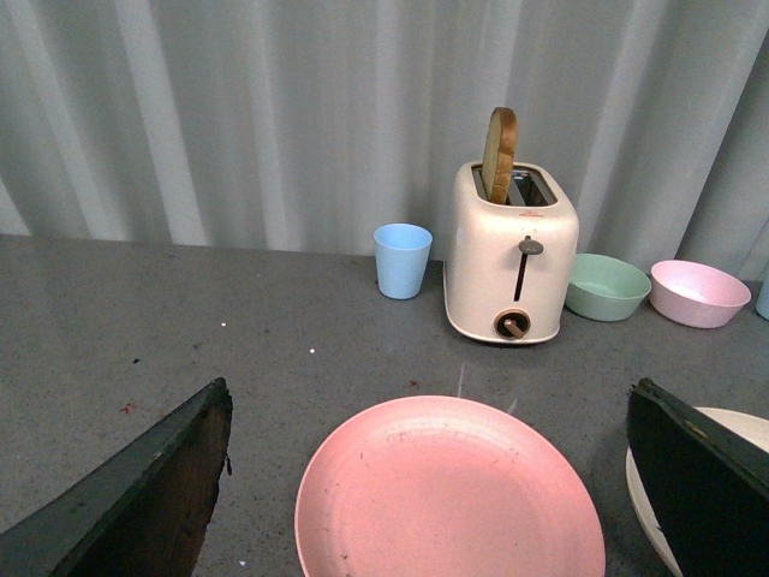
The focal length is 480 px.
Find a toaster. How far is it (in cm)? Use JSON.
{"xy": [510, 272], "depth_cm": 51.2}
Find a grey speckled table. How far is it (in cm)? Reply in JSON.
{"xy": [108, 313], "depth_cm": 60.9}
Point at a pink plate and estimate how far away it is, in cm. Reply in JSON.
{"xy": [451, 493], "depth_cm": 40.0}
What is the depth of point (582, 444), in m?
0.452
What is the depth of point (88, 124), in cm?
68.2
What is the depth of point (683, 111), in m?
0.610
